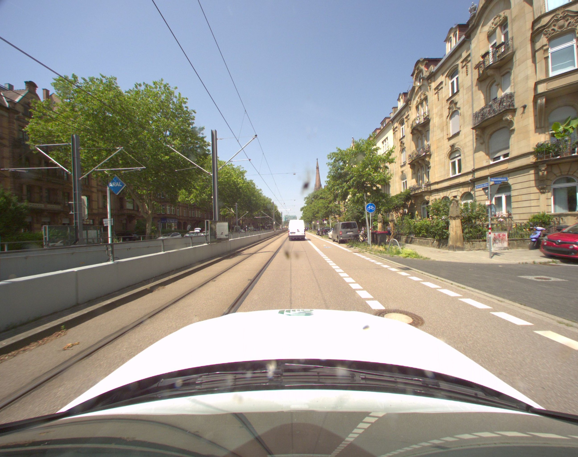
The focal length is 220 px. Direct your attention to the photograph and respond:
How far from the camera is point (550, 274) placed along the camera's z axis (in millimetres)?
6619

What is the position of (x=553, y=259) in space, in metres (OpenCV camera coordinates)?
(10.18, 1.26, 8.46)

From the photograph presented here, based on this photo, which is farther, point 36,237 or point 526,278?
point 36,237

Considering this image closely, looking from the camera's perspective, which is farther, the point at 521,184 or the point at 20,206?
the point at 20,206

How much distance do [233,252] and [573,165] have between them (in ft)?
65.4

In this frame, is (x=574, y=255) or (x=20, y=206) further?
(x=20, y=206)

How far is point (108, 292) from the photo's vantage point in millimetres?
4904

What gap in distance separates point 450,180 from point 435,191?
6.68 ft

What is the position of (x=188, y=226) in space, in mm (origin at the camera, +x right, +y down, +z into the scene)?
(-26655, -128, 54933)

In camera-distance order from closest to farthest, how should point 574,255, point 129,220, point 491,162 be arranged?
point 574,255 < point 491,162 < point 129,220

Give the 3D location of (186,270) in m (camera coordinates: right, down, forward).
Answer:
(-3.91, 1.57, 7.96)

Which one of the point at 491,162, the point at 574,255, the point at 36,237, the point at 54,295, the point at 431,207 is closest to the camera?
the point at 54,295

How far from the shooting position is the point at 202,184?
154ft

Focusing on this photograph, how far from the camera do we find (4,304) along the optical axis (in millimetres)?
3172

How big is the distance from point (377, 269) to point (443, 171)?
1837 cm

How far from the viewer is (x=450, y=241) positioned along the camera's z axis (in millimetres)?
11781

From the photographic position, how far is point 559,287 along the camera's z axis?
5.21m

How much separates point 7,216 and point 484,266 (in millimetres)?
34702

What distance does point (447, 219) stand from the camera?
12.0 metres

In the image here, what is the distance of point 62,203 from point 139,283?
3535 cm

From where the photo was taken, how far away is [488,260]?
9.16 m

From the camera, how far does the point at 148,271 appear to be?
6286mm

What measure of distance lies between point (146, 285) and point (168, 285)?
0.53 meters
